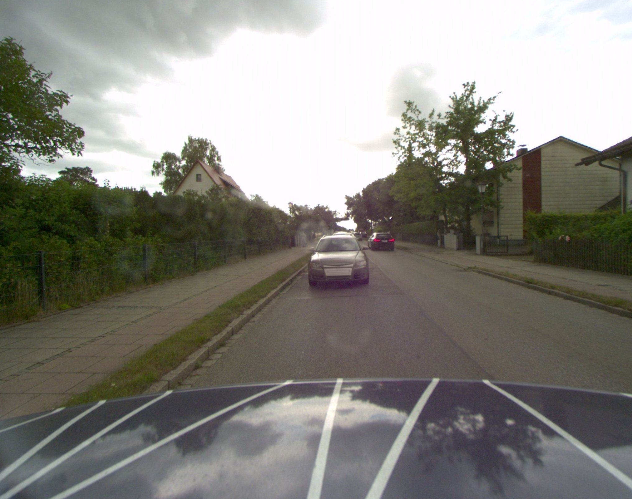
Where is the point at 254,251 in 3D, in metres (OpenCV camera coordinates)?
(-3.46, 0.12, 16.75)

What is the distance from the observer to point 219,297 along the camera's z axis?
7182mm

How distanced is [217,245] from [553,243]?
45.6 feet

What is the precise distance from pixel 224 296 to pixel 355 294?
3.30 m

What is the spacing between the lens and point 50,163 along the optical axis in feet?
15.8

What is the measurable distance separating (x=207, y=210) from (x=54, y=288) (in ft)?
25.2

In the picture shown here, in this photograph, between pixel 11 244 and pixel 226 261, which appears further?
pixel 226 261

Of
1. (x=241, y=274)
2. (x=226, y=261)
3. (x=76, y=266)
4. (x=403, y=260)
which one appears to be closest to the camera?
(x=76, y=266)

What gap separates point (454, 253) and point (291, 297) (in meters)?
14.5

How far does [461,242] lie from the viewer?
64.7 feet

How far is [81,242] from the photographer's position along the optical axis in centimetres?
802

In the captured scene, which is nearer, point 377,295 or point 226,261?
point 377,295

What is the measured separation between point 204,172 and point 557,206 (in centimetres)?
3381

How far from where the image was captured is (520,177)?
69.6 feet

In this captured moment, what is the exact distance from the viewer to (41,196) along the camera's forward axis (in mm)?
7186

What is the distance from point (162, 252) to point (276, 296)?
4.75 meters

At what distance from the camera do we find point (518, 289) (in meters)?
7.34

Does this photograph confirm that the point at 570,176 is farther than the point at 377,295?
Yes

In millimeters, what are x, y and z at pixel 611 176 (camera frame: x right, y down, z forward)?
(23477, -5750, 20270)

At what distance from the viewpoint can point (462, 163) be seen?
76.1 ft

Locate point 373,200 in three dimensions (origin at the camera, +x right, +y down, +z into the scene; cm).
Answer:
(1078, -897, 5112)

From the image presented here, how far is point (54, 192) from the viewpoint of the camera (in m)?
7.55

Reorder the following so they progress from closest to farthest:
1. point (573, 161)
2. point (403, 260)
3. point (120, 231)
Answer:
point (120, 231) → point (403, 260) → point (573, 161)
